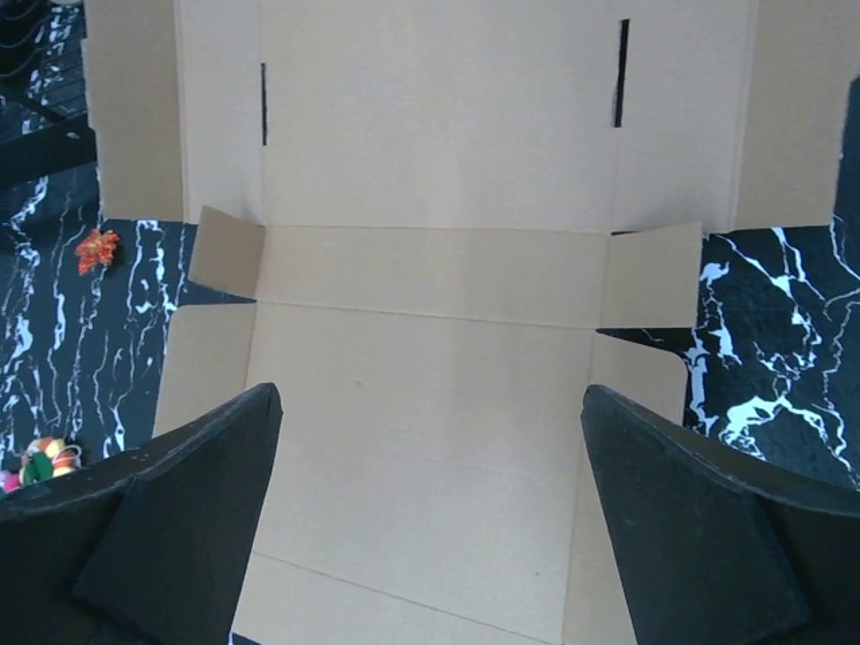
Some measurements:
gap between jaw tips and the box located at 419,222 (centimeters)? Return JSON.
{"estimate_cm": 23}
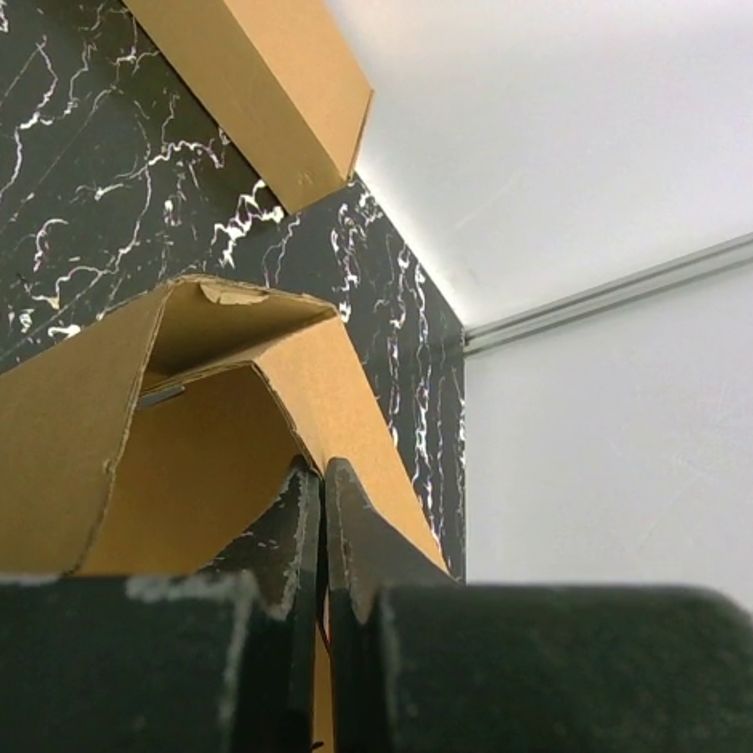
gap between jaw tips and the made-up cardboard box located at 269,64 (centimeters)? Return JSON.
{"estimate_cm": 40}
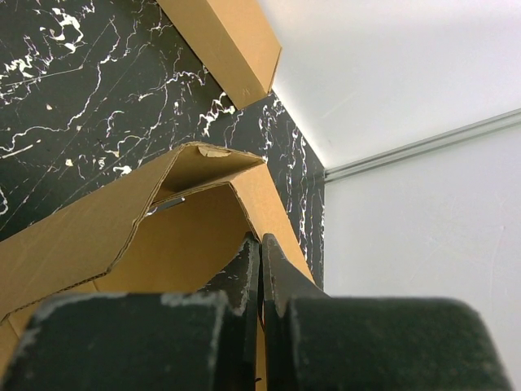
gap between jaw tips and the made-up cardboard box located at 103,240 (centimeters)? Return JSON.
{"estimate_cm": 7}
